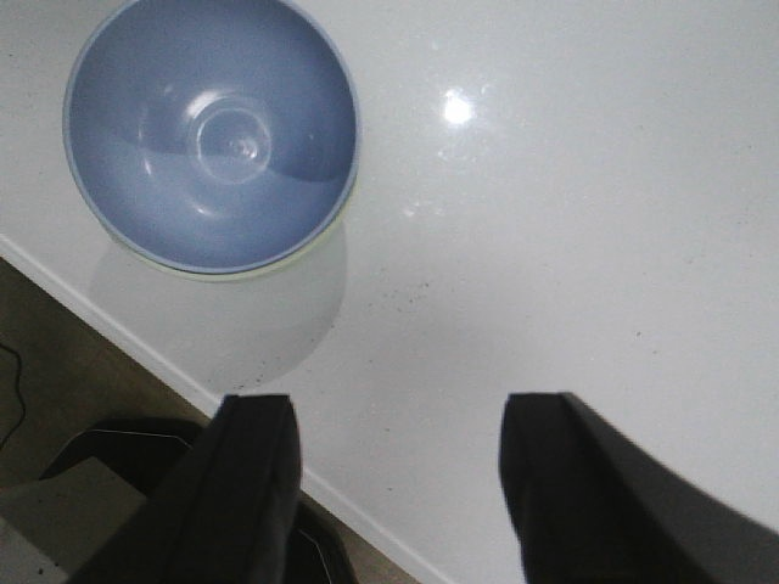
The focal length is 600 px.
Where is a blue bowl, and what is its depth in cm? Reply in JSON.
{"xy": [212, 110], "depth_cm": 33.0}
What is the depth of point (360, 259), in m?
0.339
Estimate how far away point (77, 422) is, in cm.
109.6
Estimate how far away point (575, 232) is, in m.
0.346
